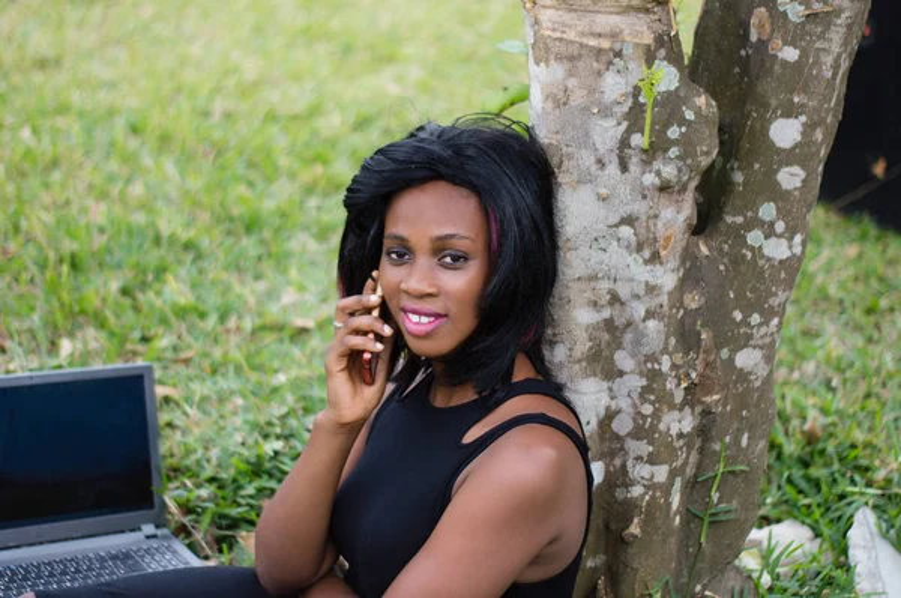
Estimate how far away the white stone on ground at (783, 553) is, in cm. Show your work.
Edge pixels: (744, 570), (808, 526)
Physical span ≈ 22.8 cm
Span in pixels = √((808 − 744)² + (570 − 526)²) = 78 px
Focal length ≈ 1180 px
Depth = focal length × physical span ÷ span in pixels = 1180 × 22.8 ÷ 78 = 344.9 cm
